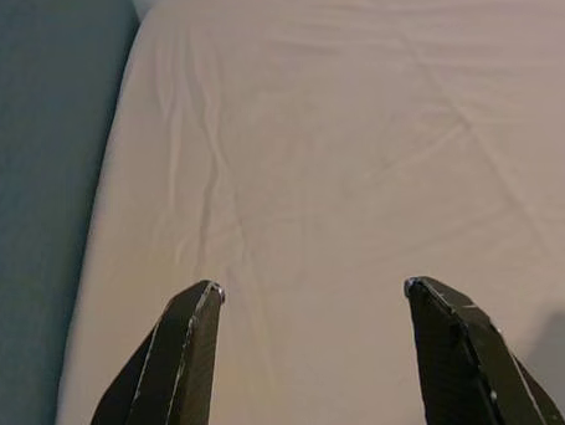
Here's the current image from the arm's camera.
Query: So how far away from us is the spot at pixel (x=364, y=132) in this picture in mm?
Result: It's 505 mm away.
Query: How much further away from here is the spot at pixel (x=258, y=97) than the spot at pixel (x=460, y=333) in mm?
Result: 494 mm more distance.
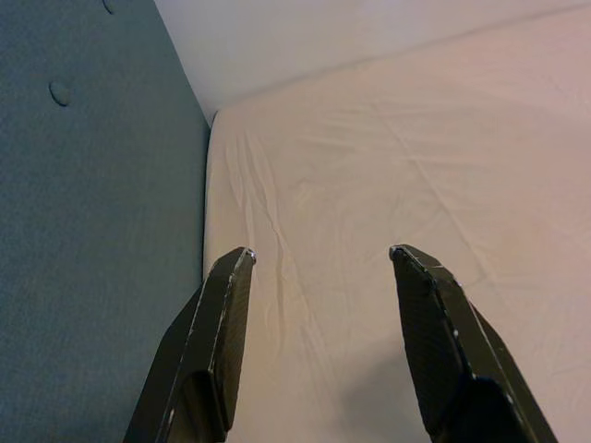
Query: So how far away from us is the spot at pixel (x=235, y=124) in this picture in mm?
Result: It's 790 mm away.
